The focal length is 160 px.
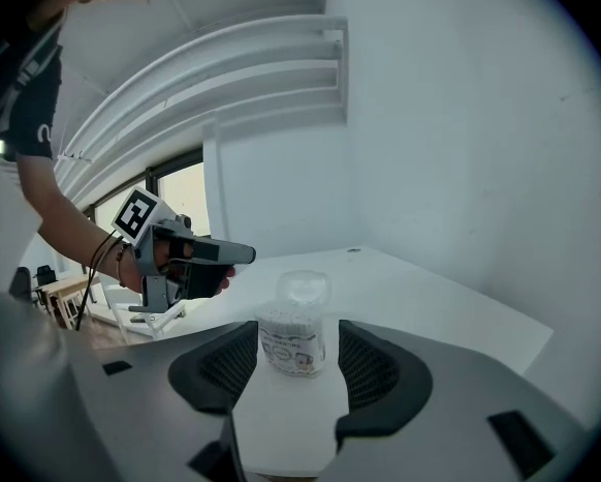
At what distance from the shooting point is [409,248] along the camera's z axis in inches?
20.52

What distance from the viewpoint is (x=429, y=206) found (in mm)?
392

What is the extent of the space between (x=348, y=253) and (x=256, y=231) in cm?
63.2

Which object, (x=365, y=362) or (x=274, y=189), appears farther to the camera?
(x=274, y=189)

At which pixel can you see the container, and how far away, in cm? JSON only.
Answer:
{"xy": [293, 333], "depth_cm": 12.5}

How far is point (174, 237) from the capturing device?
156 mm

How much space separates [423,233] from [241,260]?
53.9cm

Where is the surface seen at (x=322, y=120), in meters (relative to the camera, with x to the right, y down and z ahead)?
(0.156, -0.850, 0.942)

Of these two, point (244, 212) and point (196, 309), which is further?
point (244, 212)

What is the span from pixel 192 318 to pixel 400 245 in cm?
74.2

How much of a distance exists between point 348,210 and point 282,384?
994mm

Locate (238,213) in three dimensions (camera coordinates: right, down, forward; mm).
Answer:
(-430, -190, 1027)

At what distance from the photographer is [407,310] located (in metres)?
0.23

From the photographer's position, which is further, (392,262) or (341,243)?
(341,243)

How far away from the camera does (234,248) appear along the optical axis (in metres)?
0.19

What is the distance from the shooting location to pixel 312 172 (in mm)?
984

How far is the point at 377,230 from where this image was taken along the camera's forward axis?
0.78m

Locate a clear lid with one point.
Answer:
(304, 288)

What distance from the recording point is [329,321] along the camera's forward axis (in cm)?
25.3
